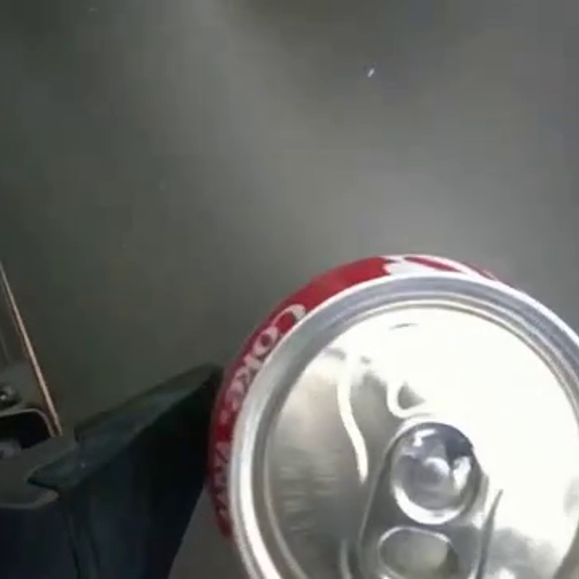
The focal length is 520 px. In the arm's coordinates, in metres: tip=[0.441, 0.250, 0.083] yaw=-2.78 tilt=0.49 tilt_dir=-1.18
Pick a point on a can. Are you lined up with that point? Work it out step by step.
Can: pixel (423, 447)
Going straight down, the gripper lands at: (406, 382)
Error right in the image ≈ -0.001 m
Error up in the image ≈ -0.007 m
Image right, in the arm's axes = (cos(yaw), sin(yaw)) = (cos(-2.78), sin(-2.78)) = (-0.935, -0.354)
Image up, in the arm's axes = (-sin(yaw), cos(yaw)) = (0.354, -0.935)
Move = error right * image right + error up * image up = -0.001 * (-0.935, -0.354) + (-0.007) * (0.354, -0.935) = (-0.002, 0.007) m
Target = tip + move = (0.441, 0.250) + (-0.002, 0.007) = (0.439, 0.257) m
Length of the move = sqrt((-0.002)^2 + 0.007^2) = 0.007 m
Lined up (within 0.02 m)? 0.007 < 0.02, so yes
